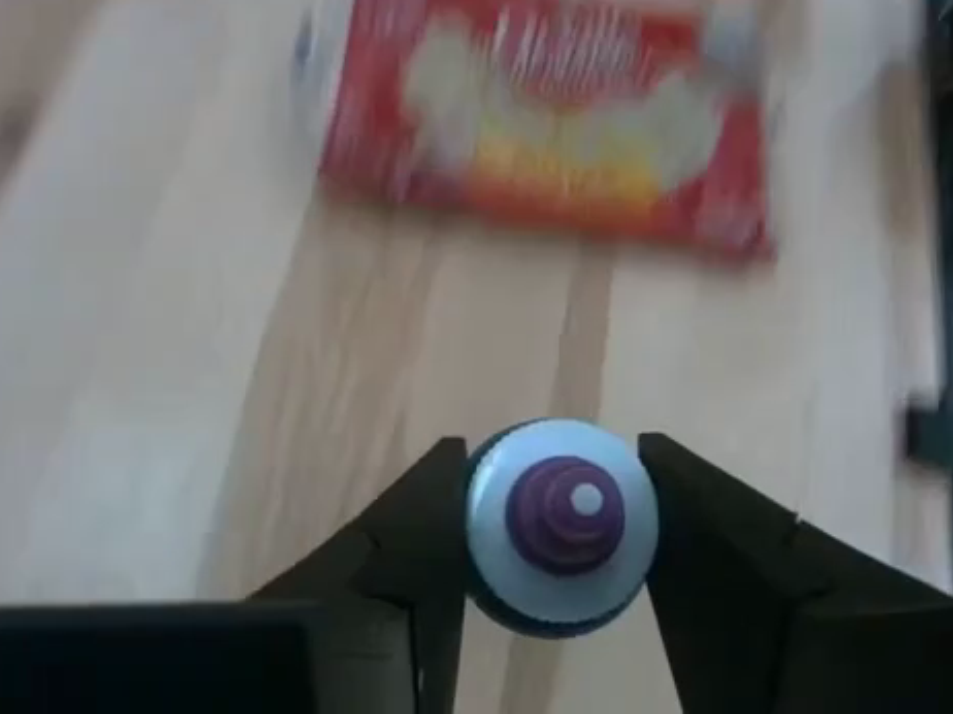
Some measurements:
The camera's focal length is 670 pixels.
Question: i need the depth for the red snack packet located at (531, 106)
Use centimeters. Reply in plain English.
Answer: The camera sees the red snack packet located at (531, 106) at a depth of 24 centimeters.

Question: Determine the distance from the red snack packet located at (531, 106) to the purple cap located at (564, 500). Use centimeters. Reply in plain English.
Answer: A string stretched from the red snack packet located at (531, 106) to the purple cap located at (564, 500) would measure 19 centimeters.

